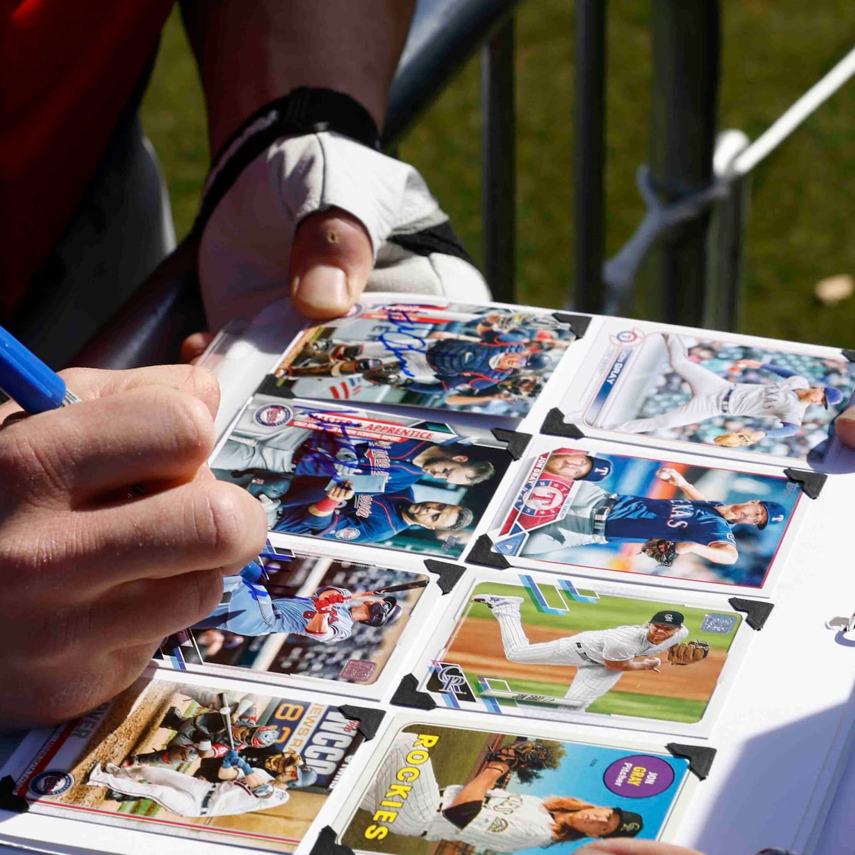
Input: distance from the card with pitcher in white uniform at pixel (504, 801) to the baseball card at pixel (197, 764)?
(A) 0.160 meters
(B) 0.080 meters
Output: B
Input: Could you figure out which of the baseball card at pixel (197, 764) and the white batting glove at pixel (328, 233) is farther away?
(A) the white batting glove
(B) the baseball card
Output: A
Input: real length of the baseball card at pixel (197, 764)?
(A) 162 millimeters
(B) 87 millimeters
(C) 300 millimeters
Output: B
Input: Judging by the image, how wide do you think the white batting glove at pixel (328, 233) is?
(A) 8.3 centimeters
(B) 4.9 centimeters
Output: A
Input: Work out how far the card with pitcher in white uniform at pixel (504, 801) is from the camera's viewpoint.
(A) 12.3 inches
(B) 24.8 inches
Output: B
